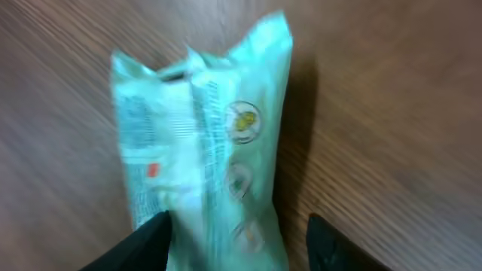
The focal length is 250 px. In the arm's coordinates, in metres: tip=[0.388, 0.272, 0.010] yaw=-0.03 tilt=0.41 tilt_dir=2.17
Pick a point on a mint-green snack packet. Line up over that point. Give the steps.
Mint-green snack packet: pixel (198, 108)
Where the gripper would land: (238, 224)
Offset right in the picture ~ -0.012 m
Offset up in the picture ~ 0.045 m
Picture right, in the arm's axes = (cos(yaw), sin(yaw)) = (cos(-0.03), sin(-0.03)) = (1.000, -0.030)
Picture up, in the arm's axes = (-sin(yaw), cos(yaw)) = (0.030, 1.000)
Move = offset right * picture right + offset up * picture up = -0.012 * (1.000, -0.030) + 0.045 * (0.030, 1.000) = (-0.011, 0.045) m
New position = tip + move = (0.388, 0.272) + (-0.011, 0.045) = (0.377, 0.317) m
Length of the move = sqrt((-0.011)**2 + 0.045**2) = 0.046 m
Lined up already (within 0.02 m)? 0.046 >= 0.02, so no
